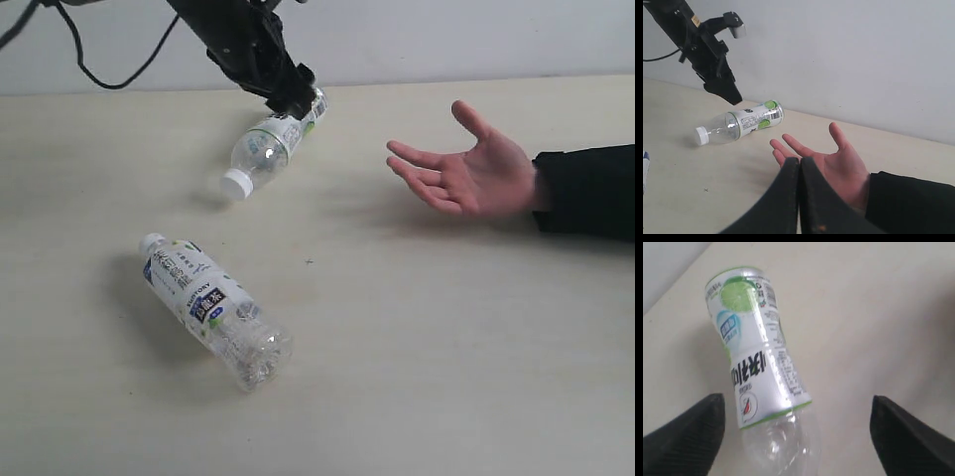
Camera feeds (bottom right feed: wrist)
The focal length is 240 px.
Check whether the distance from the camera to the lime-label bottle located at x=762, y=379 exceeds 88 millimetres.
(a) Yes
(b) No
a
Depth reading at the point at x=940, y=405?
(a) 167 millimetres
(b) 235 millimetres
b
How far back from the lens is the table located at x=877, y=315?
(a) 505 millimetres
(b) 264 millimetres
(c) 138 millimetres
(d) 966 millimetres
b
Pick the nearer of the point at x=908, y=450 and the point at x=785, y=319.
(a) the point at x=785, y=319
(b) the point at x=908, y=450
b
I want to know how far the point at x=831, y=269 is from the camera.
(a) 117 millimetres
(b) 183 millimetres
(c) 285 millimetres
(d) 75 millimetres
c
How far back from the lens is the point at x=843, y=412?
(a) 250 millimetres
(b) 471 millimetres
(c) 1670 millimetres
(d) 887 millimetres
a
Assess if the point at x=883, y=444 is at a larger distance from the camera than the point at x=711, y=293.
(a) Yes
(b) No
b
